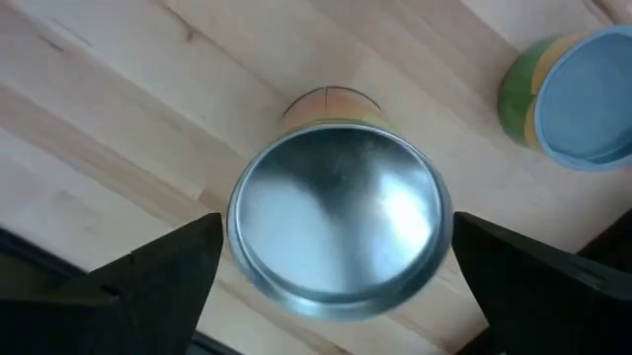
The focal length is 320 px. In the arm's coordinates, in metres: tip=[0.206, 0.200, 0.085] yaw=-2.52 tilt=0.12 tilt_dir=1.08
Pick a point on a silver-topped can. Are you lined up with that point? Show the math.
Silver-topped can: at (339, 227)
Going straight down, the gripper lands at: (345, 230)
Offset right in the picture ≈ -0.003 m
Offset up in the picture ≈ 0.007 m
Picture right, in the arm's axes = (cos(yaw), sin(yaw)) = (cos(-2.52), sin(-2.52)) = (-0.813, -0.582)
Picture up, in the arm's axes = (-sin(yaw), cos(yaw)) = (0.582, -0.813)
Move = offset right × picture right + offset up × picture up = -0.003 × (-0.813, -0.582) + 0.007 × (0.582, -0.813) = (0.007, -0.004) m
Goal = tip + move = (0.206, 0.200) + (0.007, -0.004) = (0.213, 0.196) m
Length of the move = √(0.007² + (-0.004)²) = 0.008 m
Lined up (within 0.02 m)? 0.008 < 0.02, so yes
